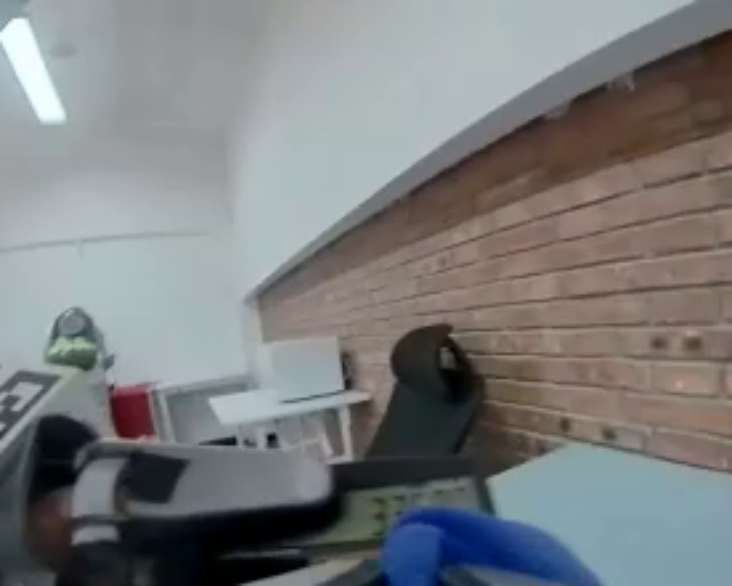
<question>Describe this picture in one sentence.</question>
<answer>A tilted view of a room with a brick wall, white upper walls, a dark high-backed chair and white tables, with blurry grey, black and blue objects close to the camera.</answer>
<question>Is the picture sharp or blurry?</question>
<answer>Rather blurry, especially up close.</answer>
<question>Of the surface at (635, 518) and the surface at (706, 263), which has the smaller depth? Reply in plain English.</question>
<answer>Between the surface at (635, 518) and the surface at (706, 263), the one more in the foreground is the surface at (635, 518).</answer>
<question>camera to the surface at (171, 271) distance pls
Reply in plain English.</question>
<answer>Along the camera's viewing axis, the surface at (171, 271) is 3.424 m out.</answer>
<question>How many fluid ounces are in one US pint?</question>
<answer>16 US fluid ounces</answer>
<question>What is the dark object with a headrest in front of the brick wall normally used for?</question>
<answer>It is a chair, used for sitting on.</answer>
<question>Determine whether the point @ (391, 499) is located at a distance greater than 0.07 m from the camera. Answer yes or no.</question>
<answer>Yes.</answer>
